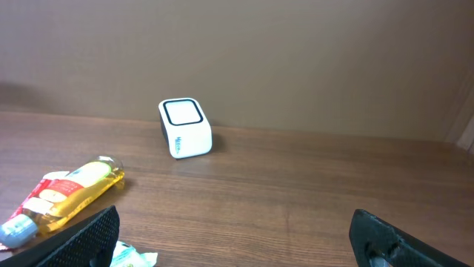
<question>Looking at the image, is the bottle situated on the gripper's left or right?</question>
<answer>left</answer>
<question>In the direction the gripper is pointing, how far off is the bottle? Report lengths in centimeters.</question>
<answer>15.9</answer>
